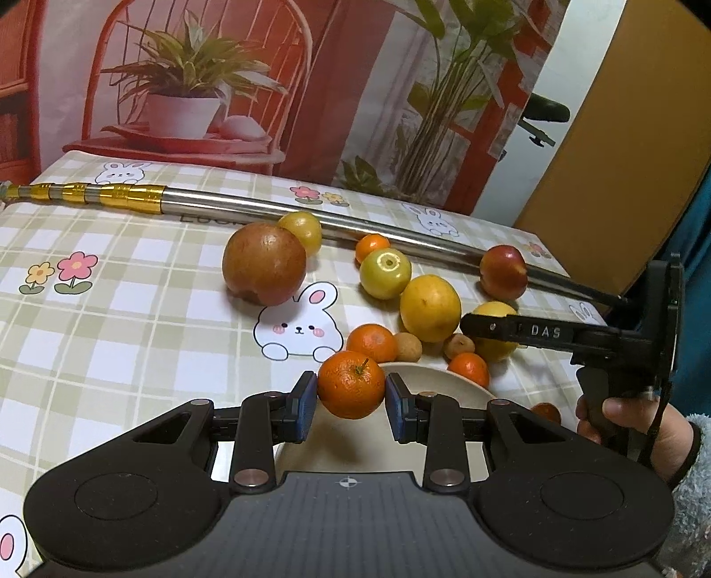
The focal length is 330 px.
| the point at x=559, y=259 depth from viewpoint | 62 cm |
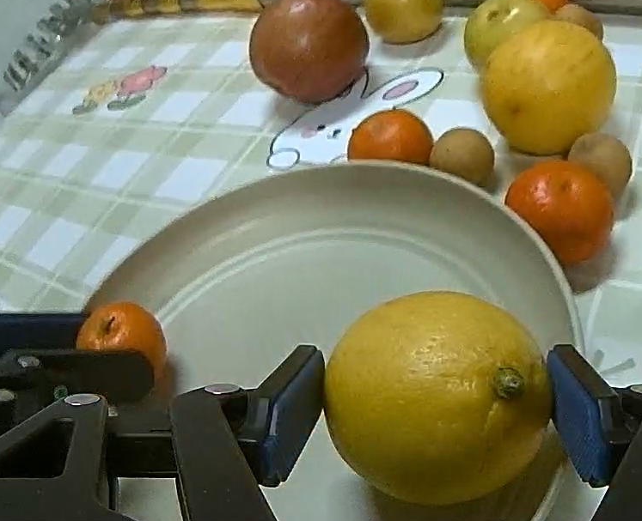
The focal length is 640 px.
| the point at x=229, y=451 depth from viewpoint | 8 cm |
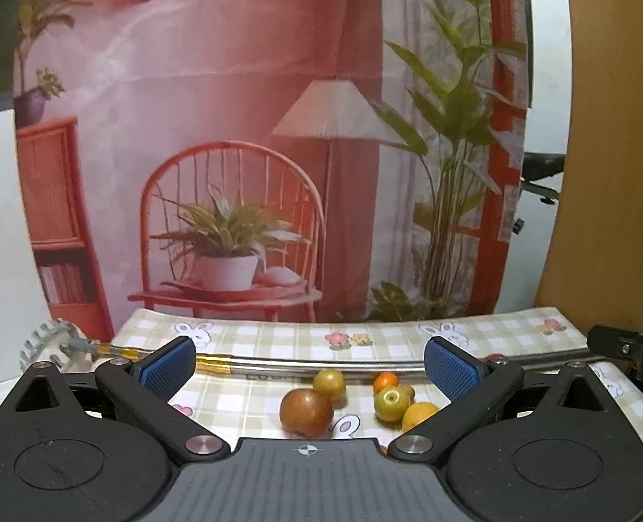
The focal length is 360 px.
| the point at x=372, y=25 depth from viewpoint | 60 cm |
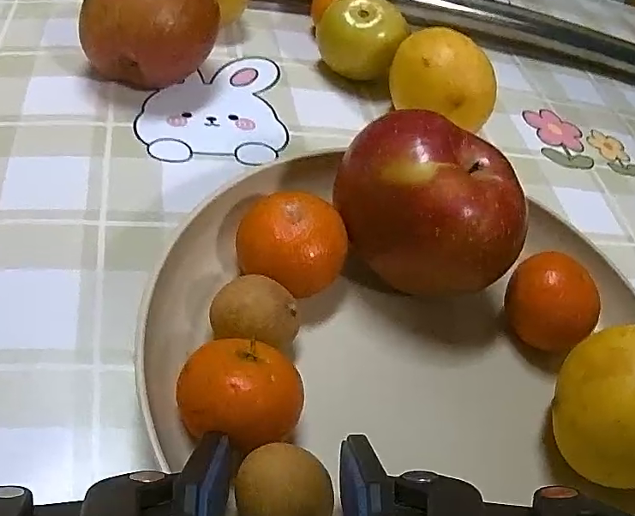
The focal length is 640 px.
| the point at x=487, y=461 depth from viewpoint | 20 cm |
